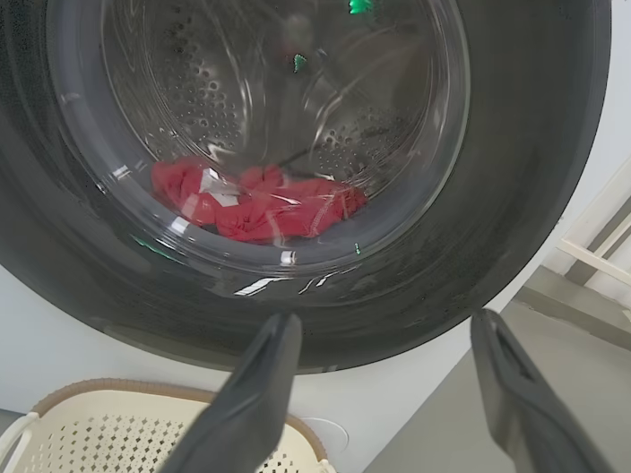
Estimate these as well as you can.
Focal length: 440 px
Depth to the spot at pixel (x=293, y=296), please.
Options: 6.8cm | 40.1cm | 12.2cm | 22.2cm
40.1cm

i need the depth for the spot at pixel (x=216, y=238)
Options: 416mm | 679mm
416mm

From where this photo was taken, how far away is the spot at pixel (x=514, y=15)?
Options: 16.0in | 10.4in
10.4in

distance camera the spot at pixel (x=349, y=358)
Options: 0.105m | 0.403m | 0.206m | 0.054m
0.403m

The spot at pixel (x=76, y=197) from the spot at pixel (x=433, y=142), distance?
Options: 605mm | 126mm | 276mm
276mm

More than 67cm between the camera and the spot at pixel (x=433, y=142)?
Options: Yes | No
No

